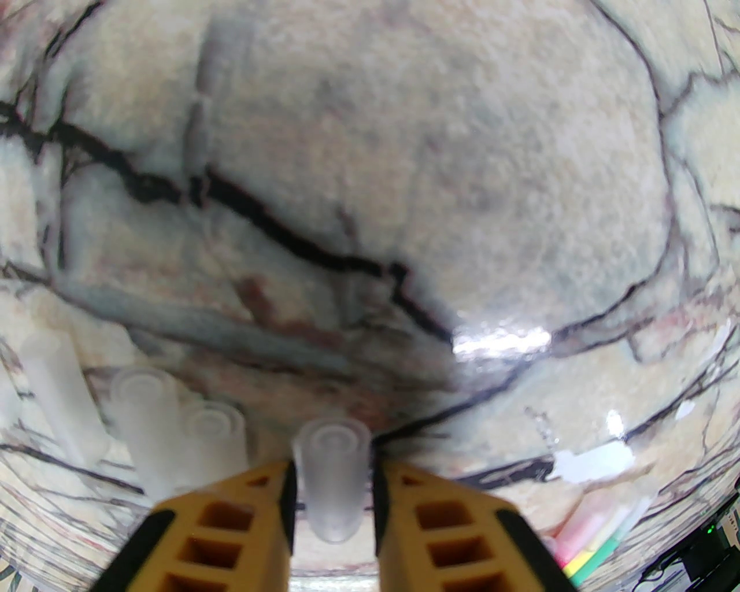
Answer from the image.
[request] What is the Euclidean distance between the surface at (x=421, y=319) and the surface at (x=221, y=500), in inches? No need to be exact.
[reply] 2 in
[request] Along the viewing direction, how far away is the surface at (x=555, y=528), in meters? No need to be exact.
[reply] 0.11 m
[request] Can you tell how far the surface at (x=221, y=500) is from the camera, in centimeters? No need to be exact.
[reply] 7 cm
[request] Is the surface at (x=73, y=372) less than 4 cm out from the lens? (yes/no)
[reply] No
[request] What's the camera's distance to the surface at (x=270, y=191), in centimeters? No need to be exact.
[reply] 6 cm
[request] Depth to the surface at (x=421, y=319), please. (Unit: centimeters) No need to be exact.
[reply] 7 cm
